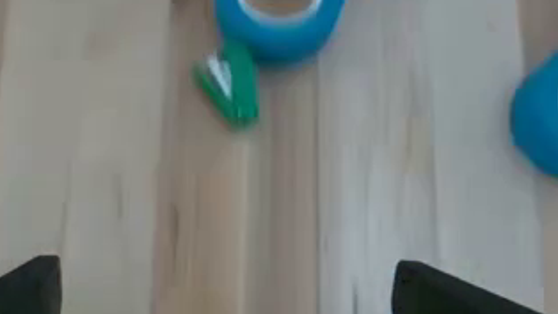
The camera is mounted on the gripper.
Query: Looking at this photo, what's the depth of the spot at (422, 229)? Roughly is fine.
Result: 11 inches
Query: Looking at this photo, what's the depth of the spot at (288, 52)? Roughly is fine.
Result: 11 inches
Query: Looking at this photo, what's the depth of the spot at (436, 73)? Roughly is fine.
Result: 12 inches
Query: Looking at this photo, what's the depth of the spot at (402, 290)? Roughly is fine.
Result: 4 inches
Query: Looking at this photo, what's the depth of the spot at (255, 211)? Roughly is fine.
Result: 11 inches
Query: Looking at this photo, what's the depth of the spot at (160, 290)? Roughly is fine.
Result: 10 inches
